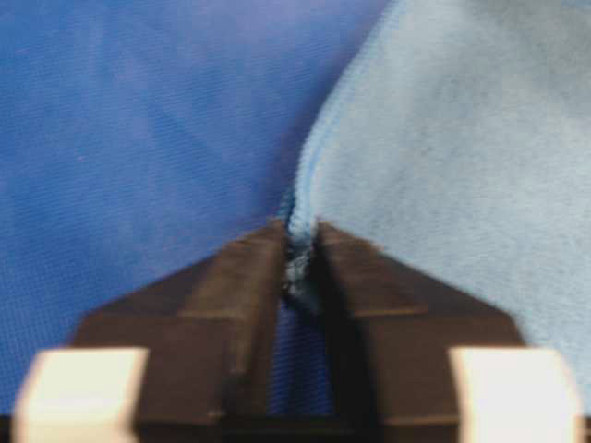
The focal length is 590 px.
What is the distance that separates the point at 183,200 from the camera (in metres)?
0.164

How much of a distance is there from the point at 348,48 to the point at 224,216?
0.069 meters

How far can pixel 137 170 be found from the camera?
16.7cm

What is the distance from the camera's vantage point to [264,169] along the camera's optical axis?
16.9 centimetres

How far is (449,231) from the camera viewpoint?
0.175m

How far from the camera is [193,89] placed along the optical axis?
7.04 inches

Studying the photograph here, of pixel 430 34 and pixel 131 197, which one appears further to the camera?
pixel 430 34

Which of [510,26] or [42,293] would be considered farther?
[510,26]

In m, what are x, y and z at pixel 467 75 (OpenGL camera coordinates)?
(0.059, 0.046, -0.188)

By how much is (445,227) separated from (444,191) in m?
0.011

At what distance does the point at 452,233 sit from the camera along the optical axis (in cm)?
17.5

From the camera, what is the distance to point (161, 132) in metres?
0.173

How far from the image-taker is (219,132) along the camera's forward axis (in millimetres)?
173

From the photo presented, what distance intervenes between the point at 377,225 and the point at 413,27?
0.223 feet

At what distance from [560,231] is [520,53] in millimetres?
60

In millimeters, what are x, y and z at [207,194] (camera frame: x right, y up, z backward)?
(-22, 7, -166)

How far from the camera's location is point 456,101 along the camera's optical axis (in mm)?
186

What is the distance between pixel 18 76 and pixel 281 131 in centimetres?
8.2

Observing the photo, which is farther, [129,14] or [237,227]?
[129,14]

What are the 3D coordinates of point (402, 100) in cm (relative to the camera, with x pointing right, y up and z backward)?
(3.7, 3.7, -18.6)
